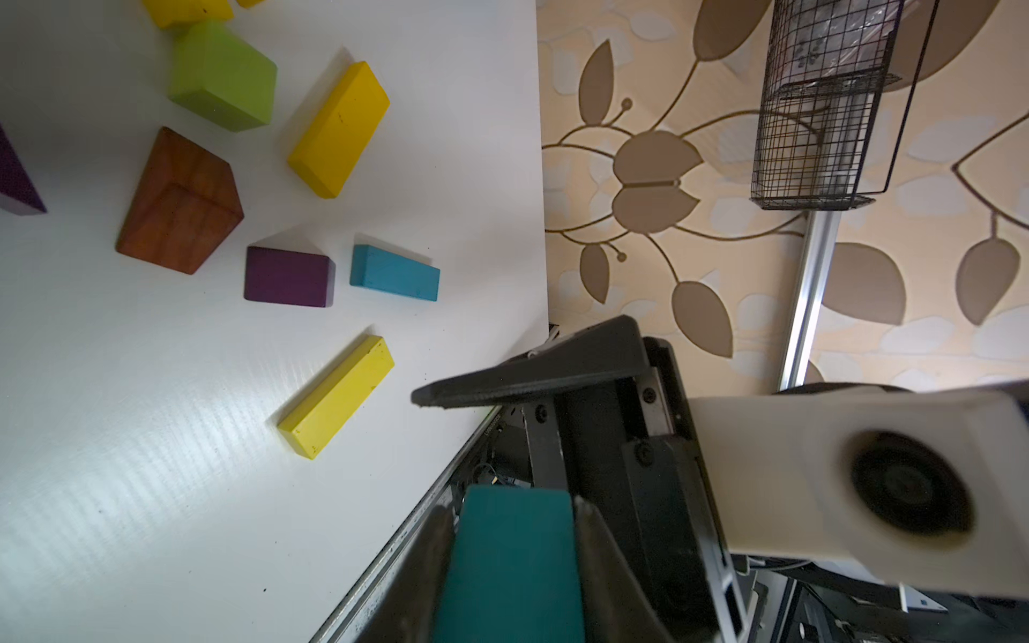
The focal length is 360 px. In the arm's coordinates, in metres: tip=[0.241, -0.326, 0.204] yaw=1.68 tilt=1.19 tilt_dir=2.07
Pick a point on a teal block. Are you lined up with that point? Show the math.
Teal block: pixel (383, 271)
Where the gripper would land, going straight down: (146, 417)
Error right in the image ≈ 0.136 m
Error up in the image ≈ 0.066 m
Image right, in the arm's axes = (cos(yaw), sin(yaw)) = (cos(1.68), sin(1.68)) = (-0.109, 0.994)
Image up, in the arm's axes = (-sin(yaw), cos(yaw)) = (-0.994, -0.109)
Move = error right × image right + error up × image up = 0.136 × (-0.109, 0.994) + 0.066 × (-0.994, -0.109) = (-0.080, 0.128) m
New position = tip + move = (0.241, -0.326) + (-0.080, 0.128) = (0.161, -0.198) m
Length of the move = √((-0.080)² + 0.128²) = 0.151 m
Lined up (within 0.02 m)? 0.151 ≥ 0.02, so no
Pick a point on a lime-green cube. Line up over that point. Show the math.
Lime-green cube: pixel (223, 74)
Where the gripper would land, going straight down: (146, 417)
Error right in the image ≈ 0.025 m
Error up in the image ≈ 0.146 m
Image right, in the arm's axes = (cos(yaw), sin(yaw)) = (cos(1.68), sin(1.68)) = (-0.109, 0.994)
Image up, in the arm's axes = (-sin(yaw), cos(yaw)) = (-0.994, -0.109)
Move = error right × image right + error up × image up = 0.025 × (-0.109, 0.994) + 0.146 × (-0.994, -0.109) = (-0.148, 0.009) m
New position = tip + move = (0.241, -0.326) + (-0.148, 0.009) = (0.093, -0.317) m
Length of the move = √((-0.148)² + 0.009²) = 0.148 m
Lined up before moving (within 0.02 m)? 0.148 ≥ 0.02, so no
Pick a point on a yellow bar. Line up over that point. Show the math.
Yellow bar: pixel (312, 423)
Where the gripper would land, going straight down: (146, 417)
Error right in the image ≈ 0.074 m
Error up in the image ≈ -0.026 m
Image right, in the arm's axes = (cos(yaw), sin(yaw)) = (cos(1.68), sin(1.68)) = (-0.109, 0.994)
Image up, in the arm's axes = (-sin(yaw), cos(yaw)) = (-0.994, -0.109)
Move = error right × image right + error up × image up = 0.074 × (-0.109, 0.994) + (-0.026) × (-0.994, -0.109) = (0.018, 0.076) m
New position = tip + move = (0.241, -0.326) + (0.018, 0.076) = (0.259, -0.250) m
Length of the move = √(0.018² + 0.076²) = 0.078 m
Lined up before moving (within 0.02 m)? 0.078 ≥ 0.02, so no
